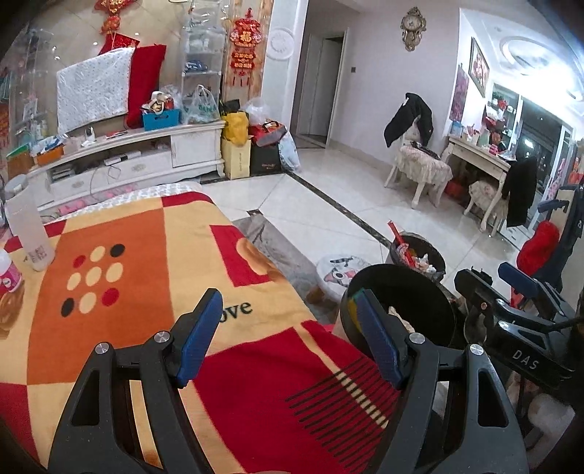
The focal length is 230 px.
pixel [234, 390] observed depth: 17.0 centimeters
farther item, the blanket seen at [145, 291] vs pixel [418, 305]: pixel [418, 305]
pixel [366, 396] depth estimate: 17.6 centimeters
estimated 3D distance, the blanket seen at [145, 291] to pixel [146, 338]: 7.0 centimeters
